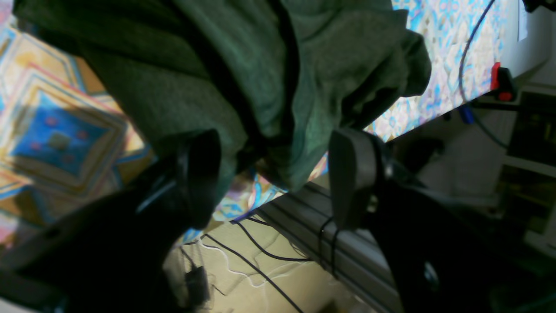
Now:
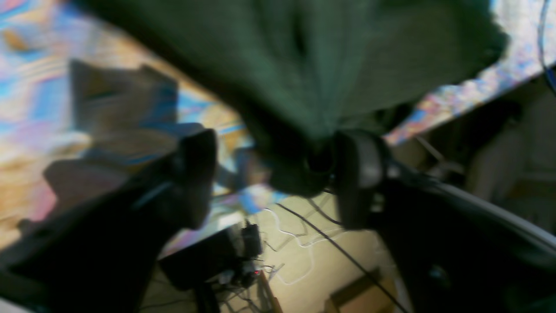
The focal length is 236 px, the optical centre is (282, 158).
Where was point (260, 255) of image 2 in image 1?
[207, 302]
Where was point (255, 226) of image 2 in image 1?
[202, 268]
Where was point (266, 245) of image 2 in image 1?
[215, 289]
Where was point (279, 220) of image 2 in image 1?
[228, 259]
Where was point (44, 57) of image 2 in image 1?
out of view
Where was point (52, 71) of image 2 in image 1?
out of view
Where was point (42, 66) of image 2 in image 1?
out of view
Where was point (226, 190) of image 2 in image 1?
hidden
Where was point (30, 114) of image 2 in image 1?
out of view
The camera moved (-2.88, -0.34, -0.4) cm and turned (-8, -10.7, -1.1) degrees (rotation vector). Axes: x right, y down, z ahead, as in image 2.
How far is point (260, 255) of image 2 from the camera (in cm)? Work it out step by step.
In image 1: (207, 302)
Lens distortion: small
With the camera's turn undone = (207, 302) rotated by (8, 10.7, 1.1) degrees = (255, 255)
Shift in x = 255 - 260 = -5 px, too small to triangulate
Depth by eye: about 122.2 cm
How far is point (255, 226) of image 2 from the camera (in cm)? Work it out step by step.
In image 1: (202, 268)
Lens distortion: small
With the camera's turn undone = (202, 268) rotated by (8, 10.7, 1.1) degrees = (250, 225)
Shift in x = 250 - 255 = -5 px, too small to triangulate
Depth by eye: about 112.0 cm
